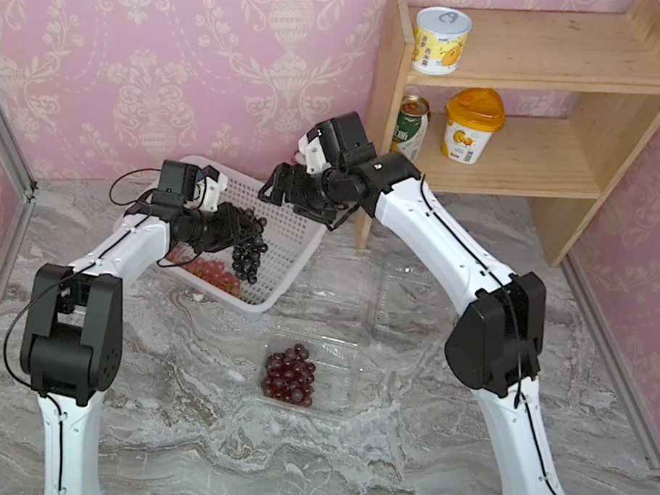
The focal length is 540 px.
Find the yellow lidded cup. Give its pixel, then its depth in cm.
(473, 115), 89.6 cm
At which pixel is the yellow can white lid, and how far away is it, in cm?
(440, 38), 73.2 cm
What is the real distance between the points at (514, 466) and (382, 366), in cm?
32.2
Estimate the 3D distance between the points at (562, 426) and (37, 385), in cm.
81.1
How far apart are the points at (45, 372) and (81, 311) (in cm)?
7.4
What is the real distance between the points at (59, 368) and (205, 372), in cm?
40.5
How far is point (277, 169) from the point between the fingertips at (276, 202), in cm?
9.7
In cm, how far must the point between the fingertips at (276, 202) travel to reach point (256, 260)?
11.9
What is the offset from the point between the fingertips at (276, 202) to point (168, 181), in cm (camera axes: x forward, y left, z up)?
-10.7, 17.0, 2.6
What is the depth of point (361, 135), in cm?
75.0
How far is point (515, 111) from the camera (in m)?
1.12
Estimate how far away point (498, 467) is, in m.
0.68
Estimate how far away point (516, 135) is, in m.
1.02
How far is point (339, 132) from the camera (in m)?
0.74
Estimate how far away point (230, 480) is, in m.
0.83
